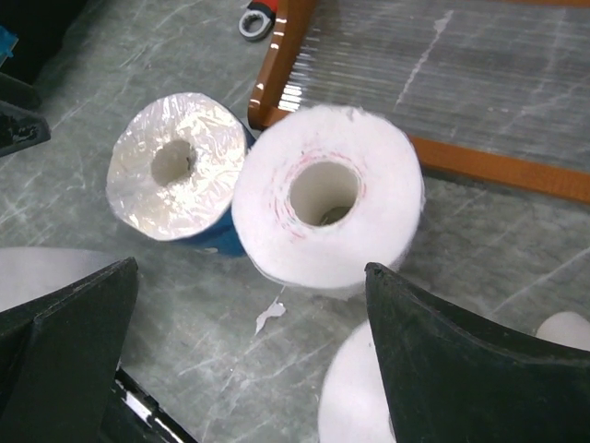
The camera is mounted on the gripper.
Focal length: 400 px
Q: In the left-right direction, how far is the plain white roll at 330,161 from the fingers (cm)? Digits only. Positive means right.
A: 4.5
Q: Is the blue roll at 183,143 positioned to the left or right of the gripper in this frame?
A: left
Q: how far in front of the tool tip is the blue roll at 183,143, along the approach
[cm] Digits only.
A: 14.1
